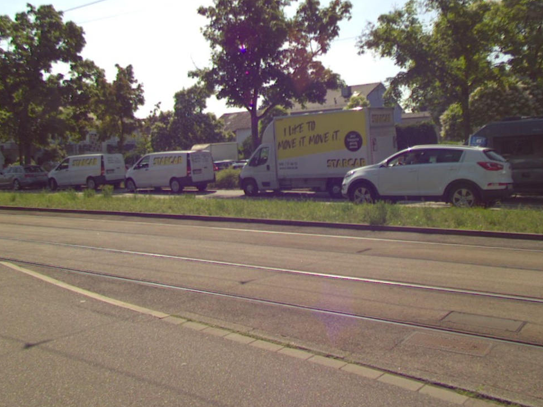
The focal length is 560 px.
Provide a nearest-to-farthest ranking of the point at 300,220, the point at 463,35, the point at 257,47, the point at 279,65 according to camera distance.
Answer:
the point at 300,220 < the point at 463,35 < the point at 257,47 < the point at 279,65

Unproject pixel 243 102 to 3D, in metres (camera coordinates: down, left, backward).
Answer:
(-4.57, 1.31, -25.66)

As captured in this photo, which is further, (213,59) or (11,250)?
(213,59)

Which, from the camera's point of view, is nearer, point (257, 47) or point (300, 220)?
point (300, 220)

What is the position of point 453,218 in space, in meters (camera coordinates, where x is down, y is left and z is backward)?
(0.28, -3.62, -11.32)

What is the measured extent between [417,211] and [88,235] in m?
7.18

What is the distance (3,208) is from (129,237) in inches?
376

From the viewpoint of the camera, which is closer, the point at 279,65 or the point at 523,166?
the point at 523,166

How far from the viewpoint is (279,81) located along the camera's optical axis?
973 inches

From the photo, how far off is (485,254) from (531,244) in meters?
1.26

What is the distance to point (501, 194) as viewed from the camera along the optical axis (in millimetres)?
12912

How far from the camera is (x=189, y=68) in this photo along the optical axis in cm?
2578

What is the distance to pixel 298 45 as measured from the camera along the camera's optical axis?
80.1ft

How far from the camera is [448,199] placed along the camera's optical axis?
13.7 metres

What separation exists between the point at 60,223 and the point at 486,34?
1481cm

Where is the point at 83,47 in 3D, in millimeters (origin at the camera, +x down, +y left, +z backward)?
(-10415, 12901, -37380)

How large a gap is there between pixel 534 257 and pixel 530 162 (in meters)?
5.42

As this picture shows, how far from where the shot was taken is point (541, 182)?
1267 cm

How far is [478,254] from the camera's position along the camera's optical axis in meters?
8.38

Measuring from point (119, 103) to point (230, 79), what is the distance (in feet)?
27.3

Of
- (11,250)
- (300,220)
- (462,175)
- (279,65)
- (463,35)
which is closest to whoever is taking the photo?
(11,250)

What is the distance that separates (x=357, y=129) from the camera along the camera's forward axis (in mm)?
19643

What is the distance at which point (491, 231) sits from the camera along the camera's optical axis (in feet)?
32.4
